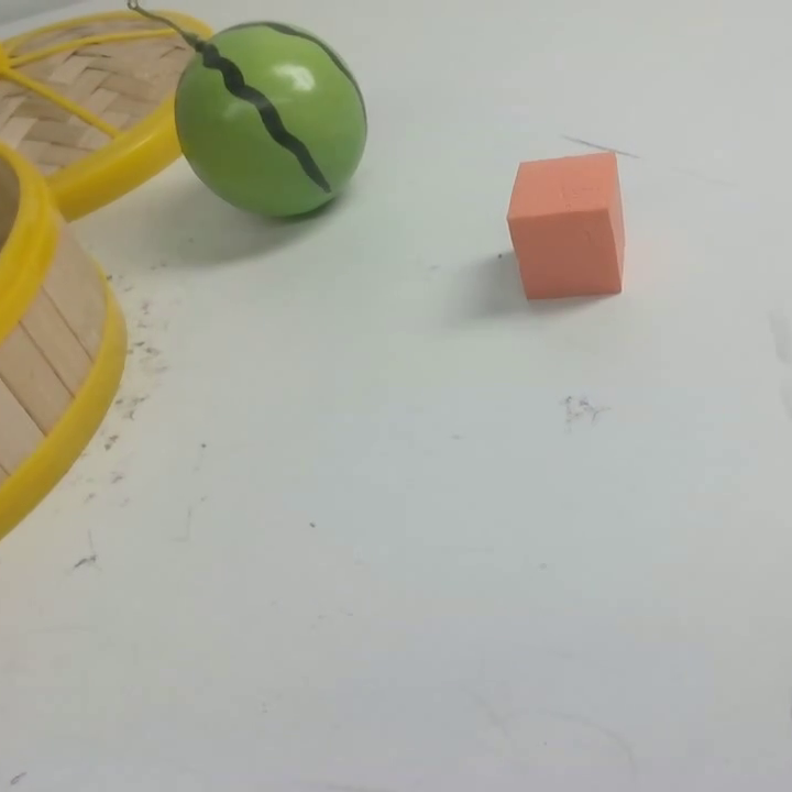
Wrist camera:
Query: If the image is rotated 180 degrees, which side of the orange cube at <563, 210> does the green watermelon ball end up on: right or left?
A. left B. right
Result: B.
Query: For someone being photographed and looking back at this camera, is the green watermelon ball on their right or left?
A. left B. right
Result: B.
